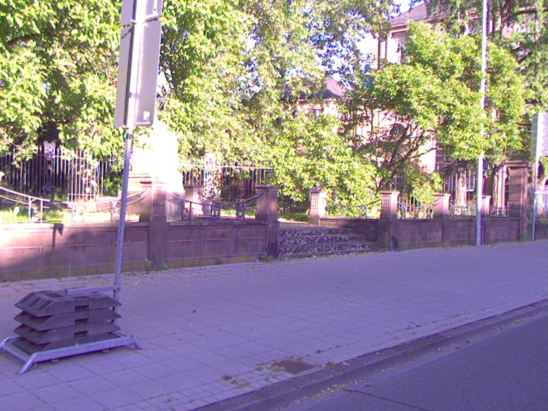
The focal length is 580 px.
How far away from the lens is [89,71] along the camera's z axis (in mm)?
7868

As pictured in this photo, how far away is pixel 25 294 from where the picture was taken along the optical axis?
22.3 feet

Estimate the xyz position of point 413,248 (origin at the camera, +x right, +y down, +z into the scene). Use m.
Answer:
(3.53, 1.07, 16.06)

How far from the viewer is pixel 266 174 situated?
20634 millimetres

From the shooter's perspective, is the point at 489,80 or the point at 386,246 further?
the point at 489,80

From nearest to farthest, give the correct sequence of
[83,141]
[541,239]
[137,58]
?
[137,58]
[83,141]
[541,239]

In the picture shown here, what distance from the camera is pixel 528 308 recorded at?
8.52 metres

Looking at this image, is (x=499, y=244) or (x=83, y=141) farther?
(x=499, y=244)

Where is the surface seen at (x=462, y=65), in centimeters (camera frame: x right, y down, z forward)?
(569, -417, 1922)

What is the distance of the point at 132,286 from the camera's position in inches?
305

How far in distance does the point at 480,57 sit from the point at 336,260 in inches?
380

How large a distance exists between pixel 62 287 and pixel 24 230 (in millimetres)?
1083

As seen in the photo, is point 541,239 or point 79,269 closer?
point 79,269

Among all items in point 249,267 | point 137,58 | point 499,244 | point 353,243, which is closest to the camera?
point 137,58

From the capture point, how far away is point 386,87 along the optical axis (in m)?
20.0

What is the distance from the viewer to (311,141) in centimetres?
1943

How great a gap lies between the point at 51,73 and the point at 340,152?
444 inches

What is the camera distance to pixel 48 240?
8110mm

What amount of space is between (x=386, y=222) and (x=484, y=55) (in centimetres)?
665

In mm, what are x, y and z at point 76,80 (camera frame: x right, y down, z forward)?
(-2896, -1761, 8206)

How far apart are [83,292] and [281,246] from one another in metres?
6.17

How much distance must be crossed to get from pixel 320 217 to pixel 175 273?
8.35m

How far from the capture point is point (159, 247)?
31.7 ft
